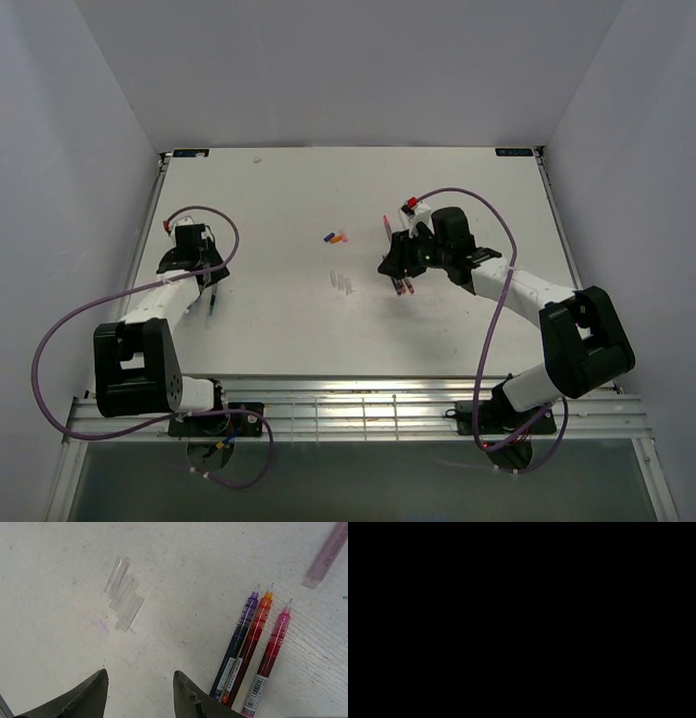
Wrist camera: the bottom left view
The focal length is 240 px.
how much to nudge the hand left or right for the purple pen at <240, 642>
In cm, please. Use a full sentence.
The left/right displacement of the purple pen at <240, 642> relative to the tool tip is 8.1 centimetres to the right.
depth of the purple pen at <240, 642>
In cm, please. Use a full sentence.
From the viewpoint of this photo, the purple pen at <240, 642> is 20.2 centimetres away.
